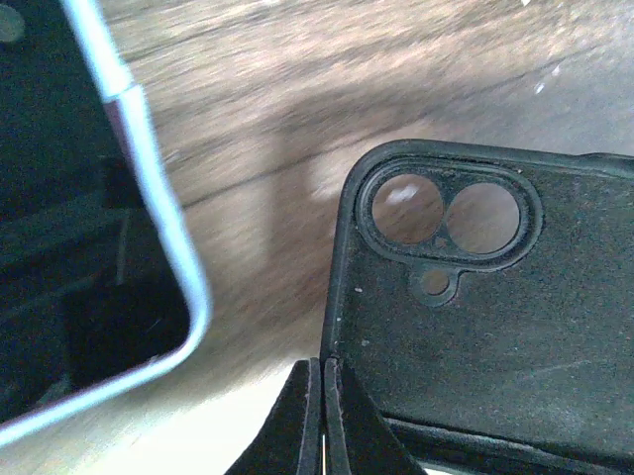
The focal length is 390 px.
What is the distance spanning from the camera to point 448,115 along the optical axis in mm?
119

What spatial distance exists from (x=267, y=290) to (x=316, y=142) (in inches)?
1.71

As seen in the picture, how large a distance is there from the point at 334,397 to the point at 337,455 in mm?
17

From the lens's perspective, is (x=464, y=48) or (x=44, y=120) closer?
(x=44, y=120)

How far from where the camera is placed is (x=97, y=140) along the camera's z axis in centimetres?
8.1

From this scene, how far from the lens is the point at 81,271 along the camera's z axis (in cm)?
8.4

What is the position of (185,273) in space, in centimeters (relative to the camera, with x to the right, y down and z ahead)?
(-3.2, 0.8, 9.1)

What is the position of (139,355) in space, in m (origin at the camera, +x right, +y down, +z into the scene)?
(-0.042, 0.027, 0.090)

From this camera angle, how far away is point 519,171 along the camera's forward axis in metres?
0.090

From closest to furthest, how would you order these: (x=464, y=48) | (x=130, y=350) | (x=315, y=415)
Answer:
1. (x=315, y=415)
2. (x=130, y=350)
3. (x=464, y=48)

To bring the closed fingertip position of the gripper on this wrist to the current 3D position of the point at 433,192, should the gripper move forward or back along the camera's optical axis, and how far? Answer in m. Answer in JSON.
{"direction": "forward", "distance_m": 0.026}

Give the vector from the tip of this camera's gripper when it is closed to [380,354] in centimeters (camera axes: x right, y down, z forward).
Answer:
(1.5, -0.5, 0.5)

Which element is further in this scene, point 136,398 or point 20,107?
point 136,398

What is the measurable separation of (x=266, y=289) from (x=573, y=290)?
0.077 meters

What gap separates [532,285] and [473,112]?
0.059 m

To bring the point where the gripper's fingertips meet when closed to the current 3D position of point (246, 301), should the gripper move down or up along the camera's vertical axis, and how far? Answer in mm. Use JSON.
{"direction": "up", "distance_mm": 18}

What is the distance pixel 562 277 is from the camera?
91 mm

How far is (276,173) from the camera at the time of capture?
10.5cm

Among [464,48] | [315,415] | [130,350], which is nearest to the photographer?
[315,415]

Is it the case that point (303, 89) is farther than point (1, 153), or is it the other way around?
point (303, 89)

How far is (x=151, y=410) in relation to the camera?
105mm

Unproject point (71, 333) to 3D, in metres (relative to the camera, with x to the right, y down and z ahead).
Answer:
(-0.055, 0.021, 0.085)

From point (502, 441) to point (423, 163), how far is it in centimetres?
7.2

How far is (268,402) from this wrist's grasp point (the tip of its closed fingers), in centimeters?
2.9

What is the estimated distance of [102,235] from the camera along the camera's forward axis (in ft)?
0.276

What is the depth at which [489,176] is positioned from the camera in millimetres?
94

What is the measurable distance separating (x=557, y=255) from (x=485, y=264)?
16mm
